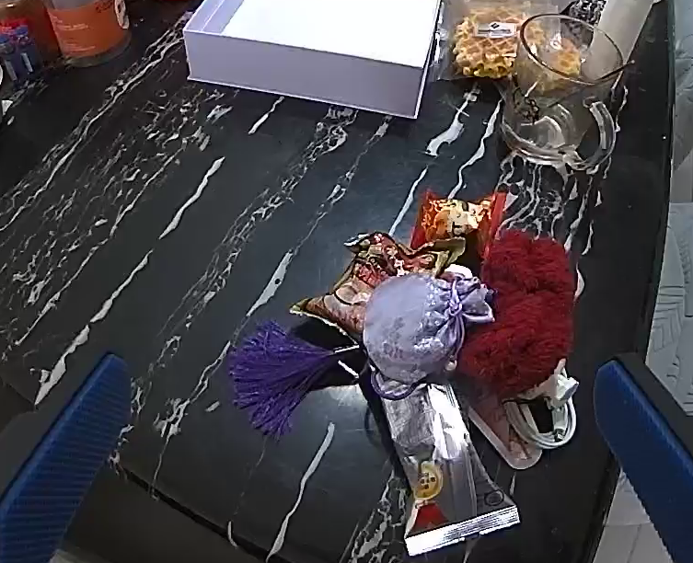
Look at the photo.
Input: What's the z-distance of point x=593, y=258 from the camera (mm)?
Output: 419
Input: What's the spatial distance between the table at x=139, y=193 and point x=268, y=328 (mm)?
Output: 163
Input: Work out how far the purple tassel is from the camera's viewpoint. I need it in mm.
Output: 361
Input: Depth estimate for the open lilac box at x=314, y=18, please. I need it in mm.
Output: 553
